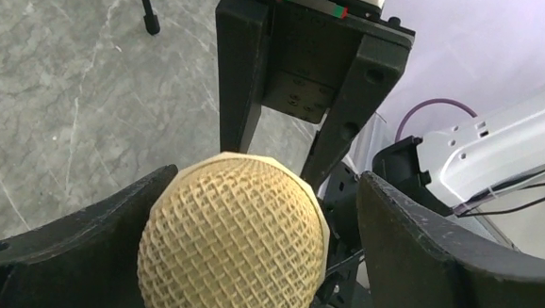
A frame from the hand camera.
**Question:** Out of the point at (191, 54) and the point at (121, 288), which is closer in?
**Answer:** the point at (121, 288)

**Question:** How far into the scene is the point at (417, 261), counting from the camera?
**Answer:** 8.1 centimetres

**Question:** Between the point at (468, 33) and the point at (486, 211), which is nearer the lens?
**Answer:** the point at (468, 33)

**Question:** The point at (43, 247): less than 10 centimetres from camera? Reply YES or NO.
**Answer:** YES

